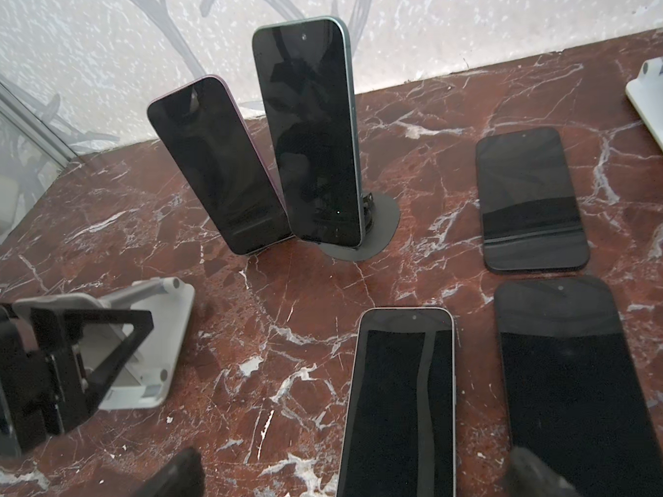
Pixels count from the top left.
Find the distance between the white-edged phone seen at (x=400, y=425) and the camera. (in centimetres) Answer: 21.5 cm
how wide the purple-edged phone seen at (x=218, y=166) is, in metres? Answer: 0.070 m
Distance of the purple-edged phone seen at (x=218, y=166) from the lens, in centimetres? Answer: 29.9 cm
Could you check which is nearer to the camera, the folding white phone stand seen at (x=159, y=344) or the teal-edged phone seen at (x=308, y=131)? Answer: The teal-edged phone
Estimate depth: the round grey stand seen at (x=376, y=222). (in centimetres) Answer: 32.4 cm
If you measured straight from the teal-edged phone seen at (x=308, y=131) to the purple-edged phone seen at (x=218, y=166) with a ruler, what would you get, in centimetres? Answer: 10.9 cm
